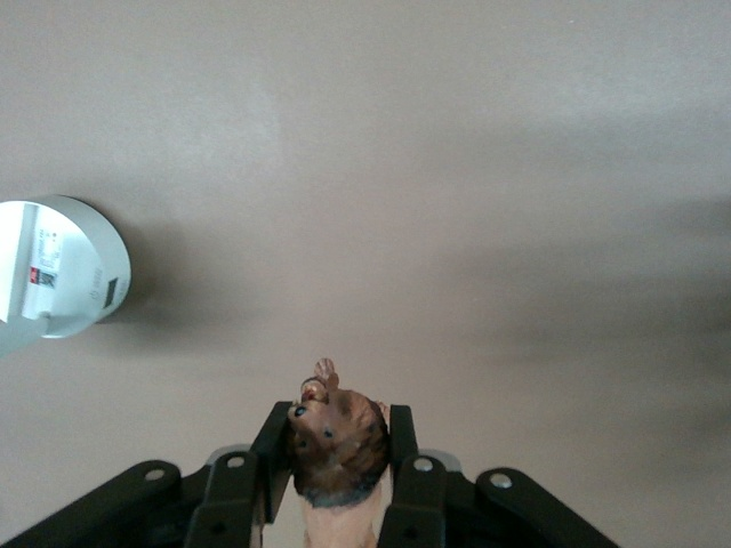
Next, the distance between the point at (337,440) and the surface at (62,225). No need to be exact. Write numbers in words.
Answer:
Thirty-three centimetres
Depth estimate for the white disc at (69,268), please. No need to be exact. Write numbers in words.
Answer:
Thirty-five centimetres
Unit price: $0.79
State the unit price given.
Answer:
$0.79
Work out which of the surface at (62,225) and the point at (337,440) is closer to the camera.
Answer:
The point at (337,440)
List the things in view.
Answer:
Black gripper jaws, a brown animal-like figurine, a white round object, a plain grey-beige surface
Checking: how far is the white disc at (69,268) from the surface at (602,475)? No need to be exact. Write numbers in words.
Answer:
Fifty-one centimetres
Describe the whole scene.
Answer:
A black two-jawed gripper at the bottom of the view holds a small brown figurine that looks like an animal. A white round object with a printed label sits at the left edge. The plain grey-beige surface behind them is mostly empty, with soft shadows on the right.
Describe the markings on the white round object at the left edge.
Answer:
A printed label with a small red patch
